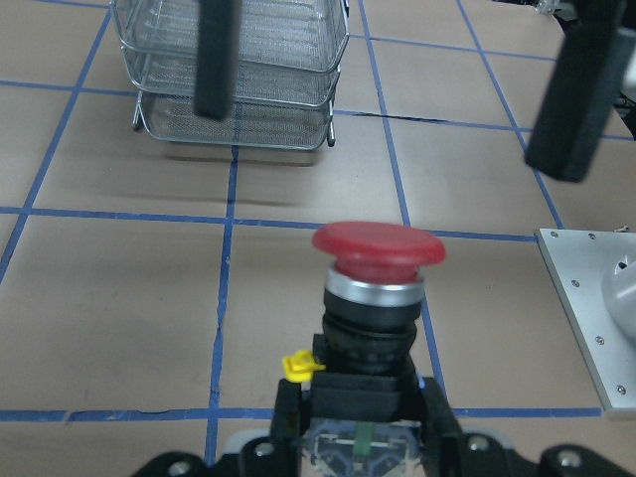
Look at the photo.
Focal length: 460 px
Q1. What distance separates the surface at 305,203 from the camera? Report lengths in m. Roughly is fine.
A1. 0.63 m

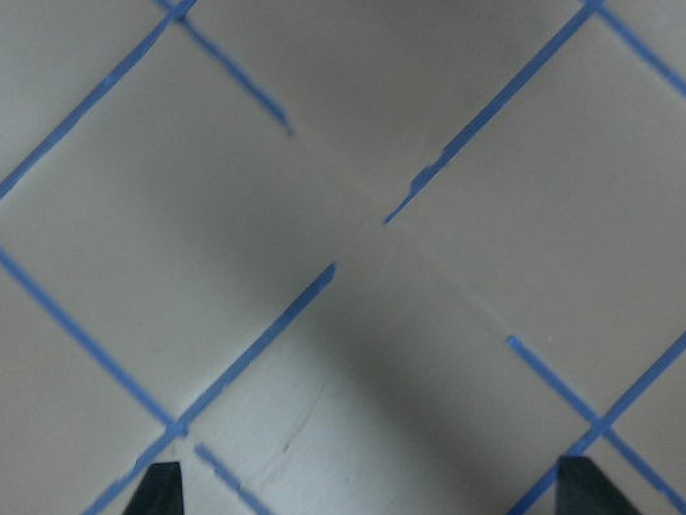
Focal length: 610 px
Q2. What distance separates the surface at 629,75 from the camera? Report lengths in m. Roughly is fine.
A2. 0.49 m

